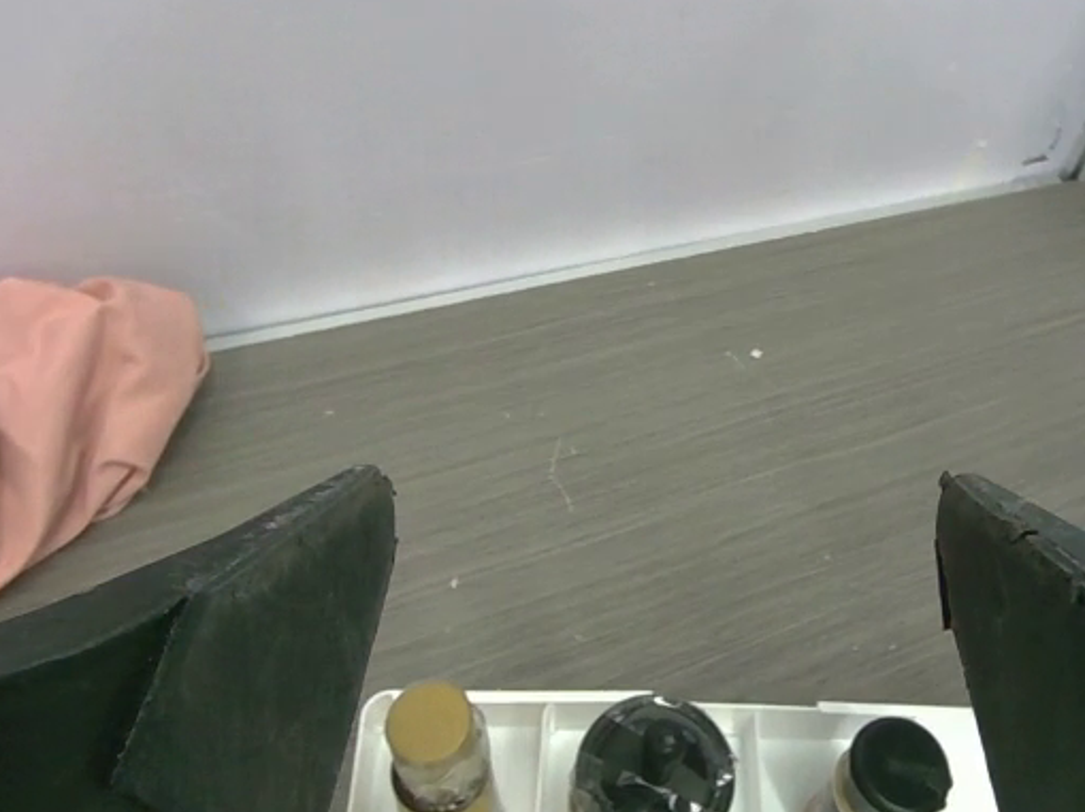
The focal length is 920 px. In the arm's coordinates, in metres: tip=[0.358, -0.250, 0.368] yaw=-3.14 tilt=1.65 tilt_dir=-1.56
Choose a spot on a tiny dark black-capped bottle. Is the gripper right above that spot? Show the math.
Tiny dark black-capped bottle: pixel (883, 793)
Spot straight below the gripper: below the image
Gap right in the image ≈ 0.113 m
Gap up in the image ≈ 0.044 m
Image right, in the arm's axes = (cos(yaw), sin(yaw)) = (cos(-3.14), sin(-3.14)) = (-1.000, -0.002)
Image up, in the arm's axes = (-sin(yaw), cos(yaw)) = (0.002, -1.000)
Move = gap right * image right + gap up * image up = 0.113 * (-1.000, -0.002) + 0.044 * (0.002, -1.000) = (-0.113, -0.044) m
New position = tip + move = (0.358, -0.250) + (-0.113, -0.044) = (0.245, -0.294) m
Length of the move = sqrt((-0.113)^2 + (-0.044)^2) = 0.121 m
Lined up (within 0.02 m)? 0.121 >= 0.02, so no
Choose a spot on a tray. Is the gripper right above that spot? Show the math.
Tray: pixel (789, 740)
Spot straight below the gripper: below the image
Gap right in the image ≈ 0.103 m
Gap up in the image ≈ 0.107 m
Image right, in the arm's axes = (cos(yaw), sin(yaw)) = (cos(-3.14), sin(-3.14)) = (-1.000, -0.002)
Image up, in the arm's axes = (-sin(yaw), cos(yaw)) = (0.002, -1.000)
Move = gap right * image right + gap up * image up = 0.103 * (-1.000, -0.002) + 0.107 * (0.002, -1.000) = (-0.103, -0.107) m
New position = tip + move = (0.358, -0.250) + (-0.103, -0.107) = (0.255, -0.357) m
Length of the move = sqrt((-0.103)^2 + (-0.107)^2) = 0.149 m
Lined up (within 0.02 m)? 0.149 >= 0.02, so no
